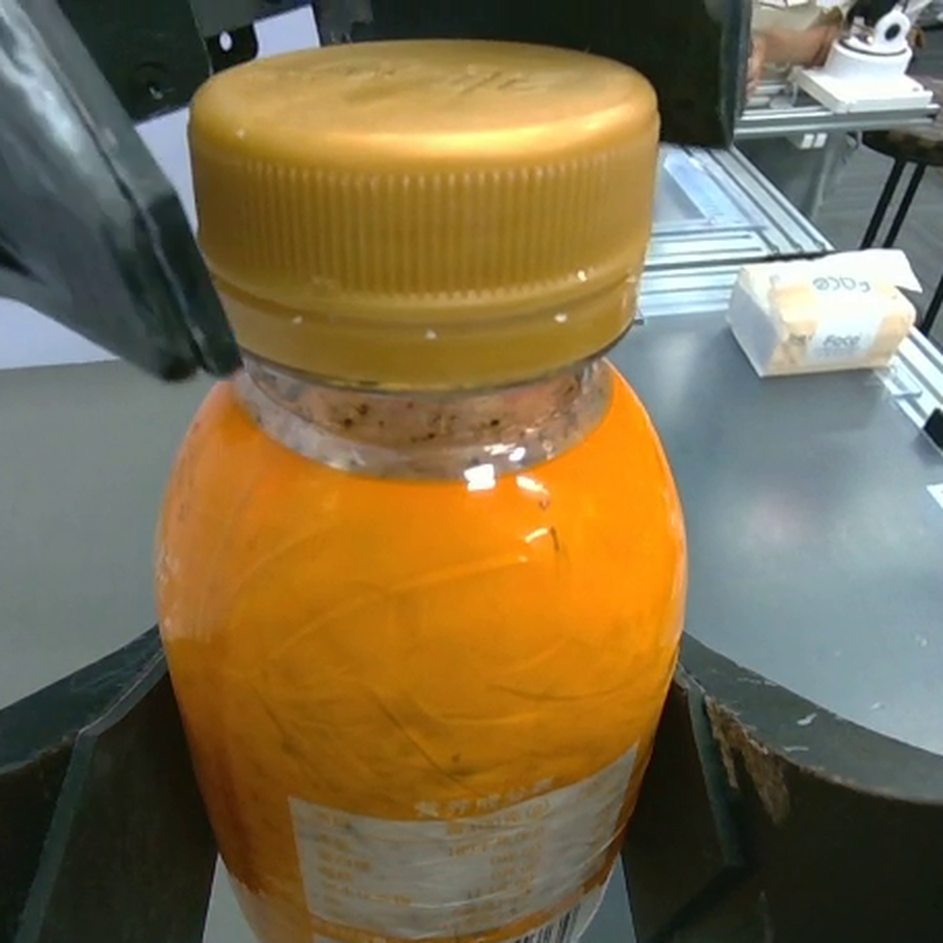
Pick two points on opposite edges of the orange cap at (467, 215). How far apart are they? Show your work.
Actual span ≈ 3.6 cm
Edge pixels: (199, 215), (649, 215)
Apparent span = 649 - 199 = 450 px
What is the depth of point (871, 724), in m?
0.537
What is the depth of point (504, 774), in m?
0.079
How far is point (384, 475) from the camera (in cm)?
7.1
